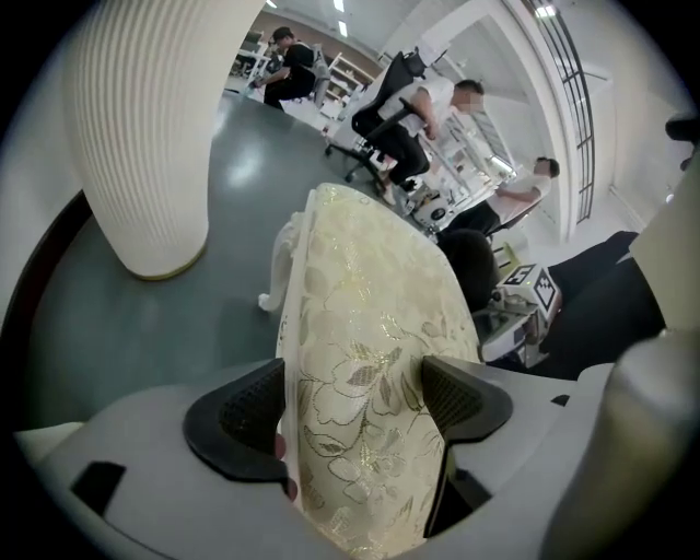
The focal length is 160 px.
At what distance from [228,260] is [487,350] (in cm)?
65.3

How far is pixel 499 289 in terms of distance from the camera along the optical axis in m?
0.232

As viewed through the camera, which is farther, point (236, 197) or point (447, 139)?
point (447, 139)

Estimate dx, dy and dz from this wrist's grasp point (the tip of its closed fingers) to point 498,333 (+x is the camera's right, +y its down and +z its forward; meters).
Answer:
(0.184, 0.019, 0.063)

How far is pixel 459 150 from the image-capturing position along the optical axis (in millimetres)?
1704

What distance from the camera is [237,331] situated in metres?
0.368

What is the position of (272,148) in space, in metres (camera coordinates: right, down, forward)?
(-0.562, -0.913, 0.904)

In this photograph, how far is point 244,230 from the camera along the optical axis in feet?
1.783

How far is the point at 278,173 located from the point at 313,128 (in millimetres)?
1296

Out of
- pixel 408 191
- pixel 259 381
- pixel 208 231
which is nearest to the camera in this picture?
pixel 259 381

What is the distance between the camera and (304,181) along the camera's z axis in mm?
924

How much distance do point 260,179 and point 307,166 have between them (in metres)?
0.452

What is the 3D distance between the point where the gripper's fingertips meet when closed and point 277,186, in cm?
94.9

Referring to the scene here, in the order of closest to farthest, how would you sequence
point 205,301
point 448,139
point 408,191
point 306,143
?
point 205,301 < point 306,143 < point 448,139 < point 408,191

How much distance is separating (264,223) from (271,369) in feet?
2.249

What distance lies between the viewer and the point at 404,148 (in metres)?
1.008

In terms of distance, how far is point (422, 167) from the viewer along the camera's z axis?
1.096m

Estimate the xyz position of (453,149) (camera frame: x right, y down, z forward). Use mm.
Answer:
(1349, -1761, 1689)

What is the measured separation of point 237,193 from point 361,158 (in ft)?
3.848

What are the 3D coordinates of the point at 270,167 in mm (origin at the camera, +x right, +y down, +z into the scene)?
(-487, -655, 803)

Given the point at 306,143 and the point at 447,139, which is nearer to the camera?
the point at 306,143

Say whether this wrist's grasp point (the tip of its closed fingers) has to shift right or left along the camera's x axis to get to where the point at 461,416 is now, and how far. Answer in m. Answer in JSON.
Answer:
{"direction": "right", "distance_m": 0.046}

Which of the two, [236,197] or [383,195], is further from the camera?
[383,195]

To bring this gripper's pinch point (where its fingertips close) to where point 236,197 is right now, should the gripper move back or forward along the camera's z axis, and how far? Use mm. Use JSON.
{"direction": "forward", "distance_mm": 476}

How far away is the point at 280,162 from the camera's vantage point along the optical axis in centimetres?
87.8

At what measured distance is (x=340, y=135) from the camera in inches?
54.40

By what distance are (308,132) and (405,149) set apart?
3.502 feet
